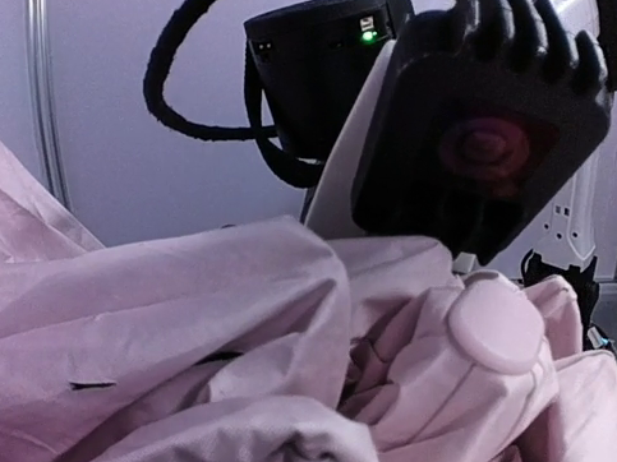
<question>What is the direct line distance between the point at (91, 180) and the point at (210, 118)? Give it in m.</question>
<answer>0.25 meters</answer>
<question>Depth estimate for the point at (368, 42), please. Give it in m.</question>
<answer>0.15 meters</answer>
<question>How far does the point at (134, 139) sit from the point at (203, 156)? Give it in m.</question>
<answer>0.12 meters</answer>
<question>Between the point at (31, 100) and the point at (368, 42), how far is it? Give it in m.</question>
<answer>0.72 meters</answer>
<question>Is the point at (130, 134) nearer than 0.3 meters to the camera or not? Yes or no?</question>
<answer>No</answer>
